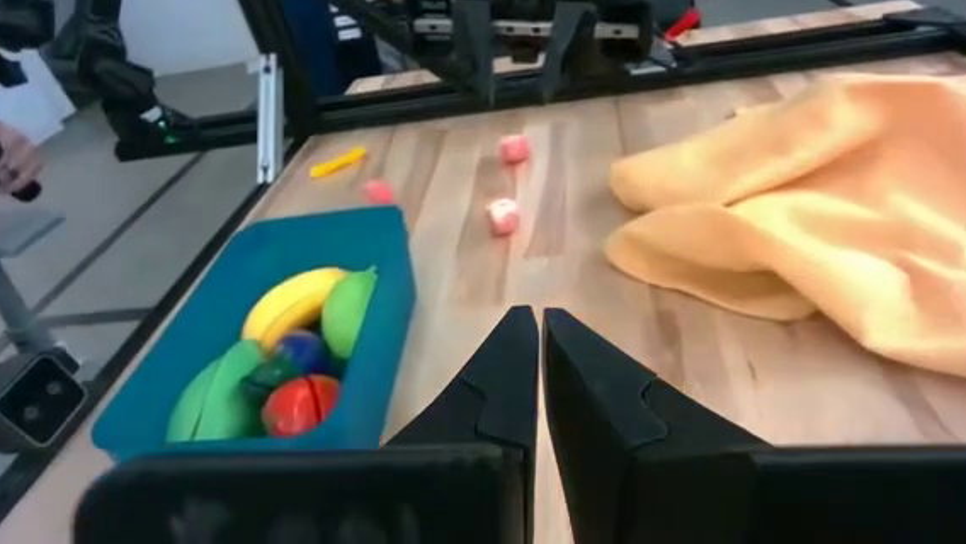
Prompt: 0.02 m wide hole, the yellow banana pass or not
Response: no

Prompt: real length of the yellow banana?
Response: approximately 0.077 m

